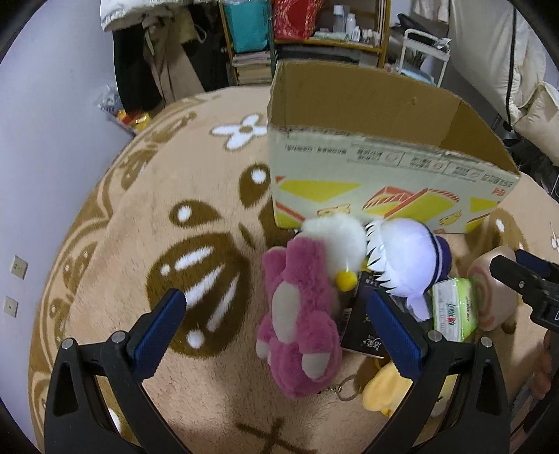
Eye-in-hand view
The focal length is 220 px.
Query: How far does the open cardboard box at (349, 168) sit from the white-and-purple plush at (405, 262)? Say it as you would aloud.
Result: Eight centimetres
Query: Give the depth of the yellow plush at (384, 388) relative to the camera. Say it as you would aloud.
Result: Eleven centimetres
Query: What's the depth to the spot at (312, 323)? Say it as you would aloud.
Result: Twelve centimetres
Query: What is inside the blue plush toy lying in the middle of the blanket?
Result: The plush there is pink, not blue.
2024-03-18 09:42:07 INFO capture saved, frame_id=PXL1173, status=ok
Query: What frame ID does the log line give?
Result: PXL1173
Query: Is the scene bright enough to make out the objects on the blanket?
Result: Yes, the lighting is bright enough to see the objects clearly.
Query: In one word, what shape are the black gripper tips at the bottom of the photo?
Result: Oval
